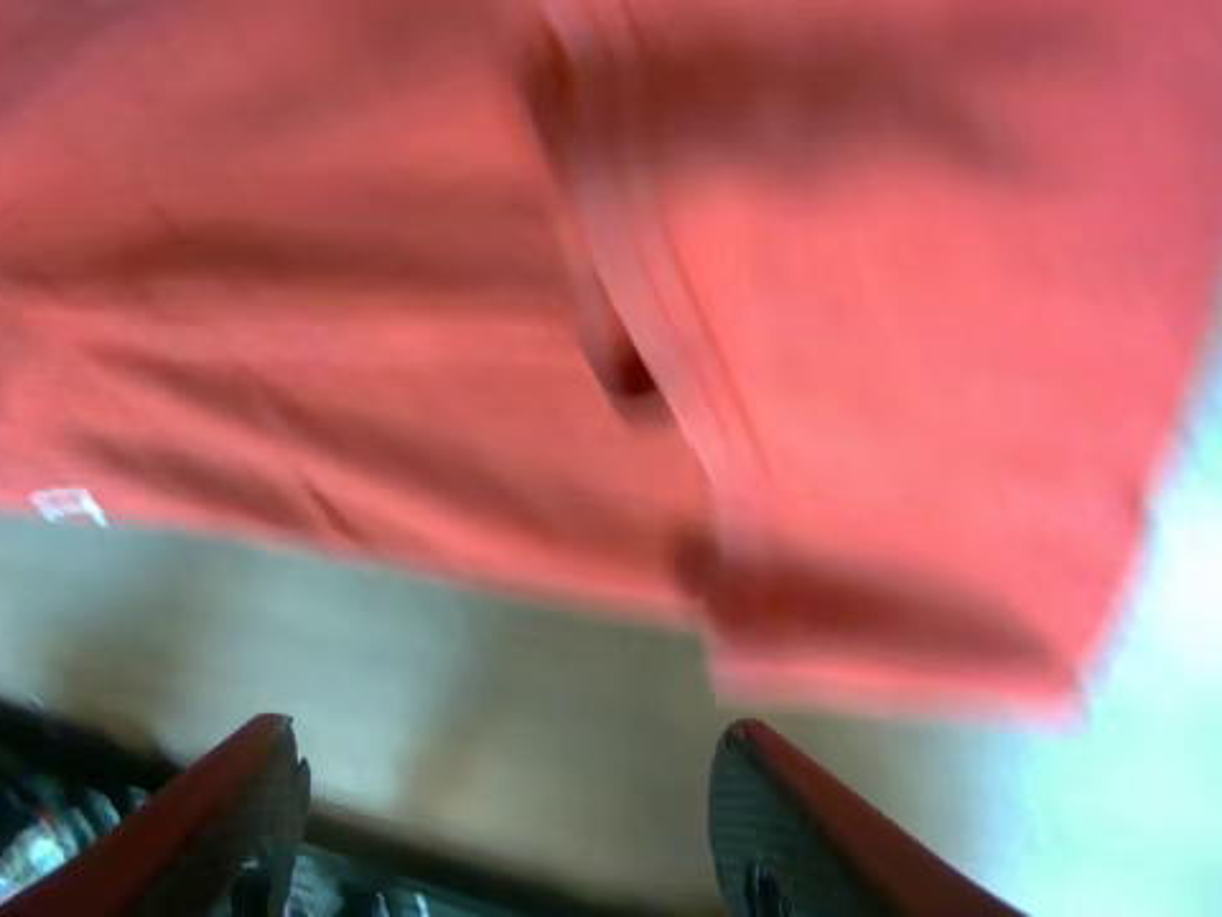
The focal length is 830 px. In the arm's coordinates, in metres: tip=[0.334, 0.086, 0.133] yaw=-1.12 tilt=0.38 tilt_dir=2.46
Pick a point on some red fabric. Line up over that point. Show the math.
Red fabric: at (283, 268)
Spot straight below the gripper: (701, 306)
Error right in the image ≈ -0.118 m
Error up in the image ≈ -0.006 m (measured parallel to the ground, though from here the point appears above the landing spot)
Image right, in the arm's axes = (cos(yaw), sin(yaw)) = (cos(-1.12), sin(-1.12)) = (0.436, -0.900)
Image up, in the arm's axes = (-sin(yaw), cos(yaw)) = (0.900, 0.436)
Move = error right × image right + error up × image up = -0.118 × (0.436, -0.900) + (-0.006) × (0.900, 0.436) = (-0.057, 0.104) m
New position = tip + move = (0.334, 0.086) + (-0.057, 0.104) = (0.277, 0.190) m
Distance to move = √((-0.057)² + 0.104²) = 0.119 m
Lined up to begin with (within 0.02 m)? 0.119 ≥ 0.02, so no
